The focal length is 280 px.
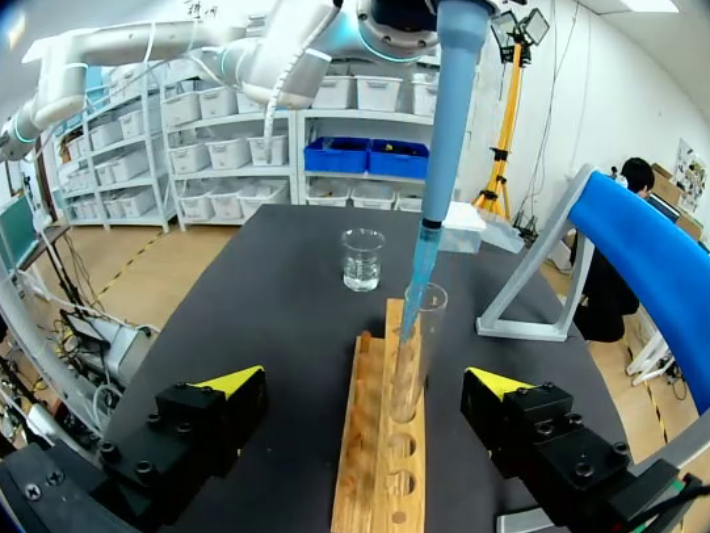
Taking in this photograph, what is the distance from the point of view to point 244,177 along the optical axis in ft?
7.279

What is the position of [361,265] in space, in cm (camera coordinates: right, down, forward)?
(1.0, -0.1, 41.3)

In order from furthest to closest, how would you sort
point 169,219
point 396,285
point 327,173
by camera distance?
point 169,219 > point 327,173 > point 396,285

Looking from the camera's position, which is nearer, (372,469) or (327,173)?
(372,469)

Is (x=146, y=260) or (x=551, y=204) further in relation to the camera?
(x=551, y=204)

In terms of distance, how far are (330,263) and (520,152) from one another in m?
2.330

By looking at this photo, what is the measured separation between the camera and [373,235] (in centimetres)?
44.1

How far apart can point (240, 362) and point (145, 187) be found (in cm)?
306.8

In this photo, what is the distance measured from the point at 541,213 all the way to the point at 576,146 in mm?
810

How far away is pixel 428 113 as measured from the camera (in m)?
1.527

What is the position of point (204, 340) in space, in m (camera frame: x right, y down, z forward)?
(-0.216, 0.104, 0.343)

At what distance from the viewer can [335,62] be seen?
1.662m

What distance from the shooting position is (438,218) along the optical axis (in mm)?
97

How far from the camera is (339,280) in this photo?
1.539 ft

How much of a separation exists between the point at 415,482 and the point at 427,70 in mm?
2187

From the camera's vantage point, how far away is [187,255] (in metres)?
1.876

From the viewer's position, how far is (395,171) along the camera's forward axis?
1.710 m

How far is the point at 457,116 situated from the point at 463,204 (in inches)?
23.13

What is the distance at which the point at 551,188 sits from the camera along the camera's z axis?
209.8 cm

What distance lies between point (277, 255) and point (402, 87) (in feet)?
5.653

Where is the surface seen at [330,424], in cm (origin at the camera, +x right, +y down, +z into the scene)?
(-2.8, 16.8, 26.1)

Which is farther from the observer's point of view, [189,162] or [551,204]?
[551,204]

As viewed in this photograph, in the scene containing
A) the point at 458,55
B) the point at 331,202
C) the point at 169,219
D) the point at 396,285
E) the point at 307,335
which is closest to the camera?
the point at 458,55
